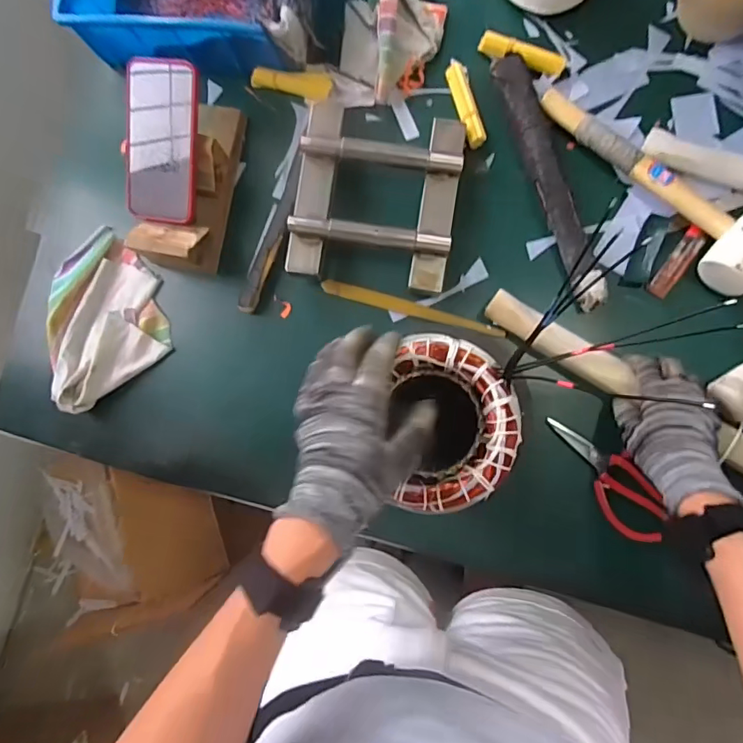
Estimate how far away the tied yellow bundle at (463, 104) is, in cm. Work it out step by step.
Opposite edges: (451, 59), (478, 147)
Actual size ≈ 10.7 cm
Size in the image = sqrt((478 - 451)^2 + (147 - 59)^2) = 92 px
Focal length ≈ 500 px
Depth = focal length * actual size / size in the image = 500 * 10.7 / 92 = 58.2 cm
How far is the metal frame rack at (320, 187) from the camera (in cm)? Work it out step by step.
Opposite edges: (334, 100), (307, 276)
Actual size ≈ 19.9 cm
Size in the image = sqrt((334 - 307)^2 + (276 - 100)^2) = 178 px
Depth = focal length * actual size / size in the image = 500 * 19.9 / 178 = 55.9 cm
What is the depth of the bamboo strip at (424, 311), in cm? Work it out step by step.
Opposite edges: (321, 284), (505, 335)
Actual size ≈ 22.1 cm
Size in the image = sqrt((505 - 321)^2 + (335 - 284)^2) = 191 px
Depth = focal length * actual size / size in the image = 500 * 22.1 / 191 = 57.9 cm
